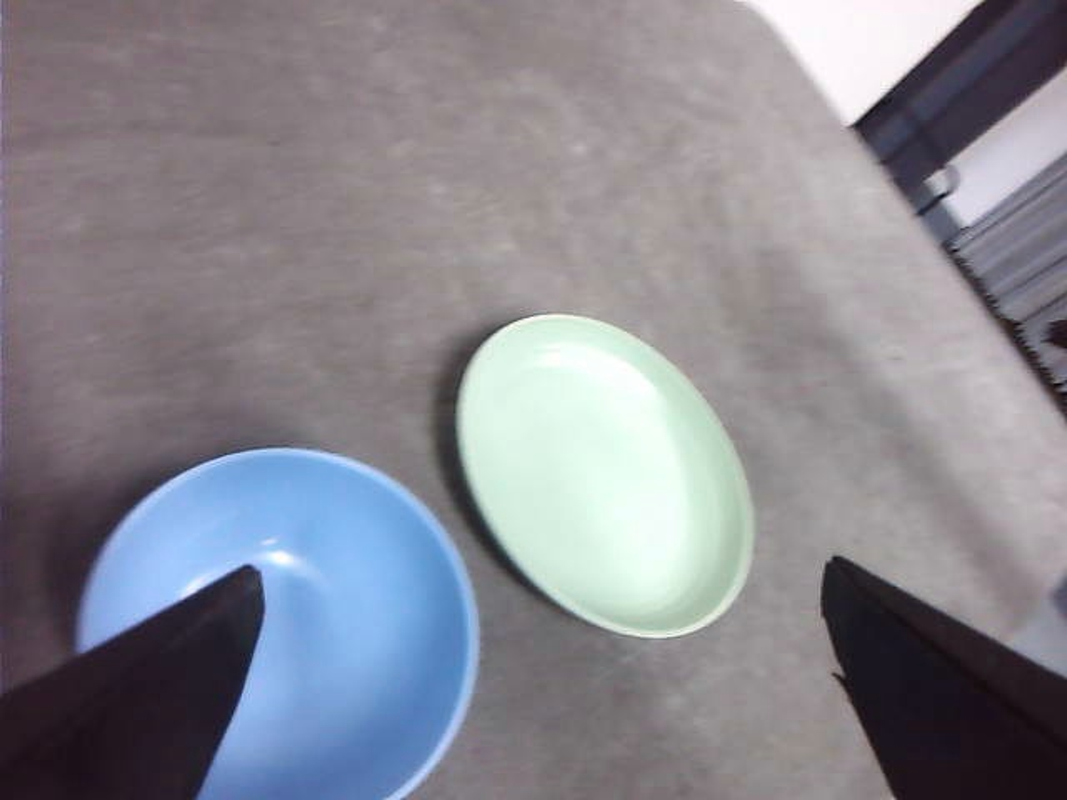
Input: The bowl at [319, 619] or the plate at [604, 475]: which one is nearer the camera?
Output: The bowl.
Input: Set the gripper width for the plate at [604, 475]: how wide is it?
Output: 20.0 cm.
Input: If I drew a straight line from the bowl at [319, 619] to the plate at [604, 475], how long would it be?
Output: 19.2 cm.
